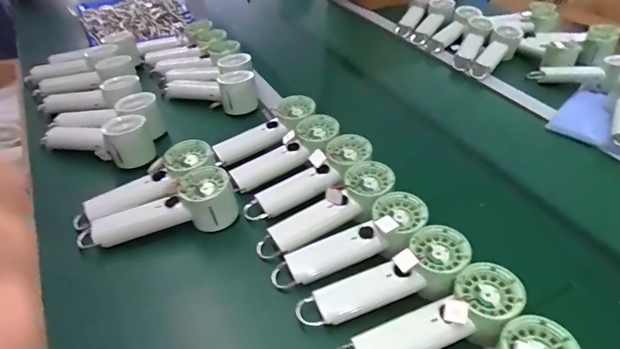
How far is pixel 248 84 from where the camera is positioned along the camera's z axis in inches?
29.01

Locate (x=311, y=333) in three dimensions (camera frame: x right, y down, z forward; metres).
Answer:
(0.002, 0.169, 0.438)

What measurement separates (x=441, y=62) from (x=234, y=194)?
64.1 cm

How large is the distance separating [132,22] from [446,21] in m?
0.78

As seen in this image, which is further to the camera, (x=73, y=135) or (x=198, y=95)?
(x=198, y=95)

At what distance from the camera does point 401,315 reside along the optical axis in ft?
1.40

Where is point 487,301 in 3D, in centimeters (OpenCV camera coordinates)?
(18.0, 12.9, 41.8)

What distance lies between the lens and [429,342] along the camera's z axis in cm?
40.7

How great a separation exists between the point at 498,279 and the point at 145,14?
3.367 feet

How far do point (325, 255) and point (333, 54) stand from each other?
976 millimetres

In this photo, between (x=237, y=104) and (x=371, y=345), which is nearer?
(x=371, y=345)

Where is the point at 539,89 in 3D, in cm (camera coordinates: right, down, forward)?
(49.2, -18.2, 88.8)

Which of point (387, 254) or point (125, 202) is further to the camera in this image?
point (125, 202)

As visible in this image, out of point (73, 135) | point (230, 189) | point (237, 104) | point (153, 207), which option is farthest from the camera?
point (237, 104)

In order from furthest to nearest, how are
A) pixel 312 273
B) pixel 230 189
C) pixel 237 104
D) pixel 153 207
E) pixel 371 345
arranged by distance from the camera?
pixel 237 104
pixel 230 189
pixel 153 207
pixel 312 273
pixel 371 345

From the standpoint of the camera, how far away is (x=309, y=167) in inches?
23.33

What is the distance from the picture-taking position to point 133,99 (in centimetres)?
68.7

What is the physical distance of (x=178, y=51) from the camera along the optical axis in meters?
0.91

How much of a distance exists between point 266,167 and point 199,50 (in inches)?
15.89

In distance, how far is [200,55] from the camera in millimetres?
866

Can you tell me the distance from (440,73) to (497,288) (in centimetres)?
66.4

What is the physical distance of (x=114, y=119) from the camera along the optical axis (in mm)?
651

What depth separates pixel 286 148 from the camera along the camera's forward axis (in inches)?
24.54
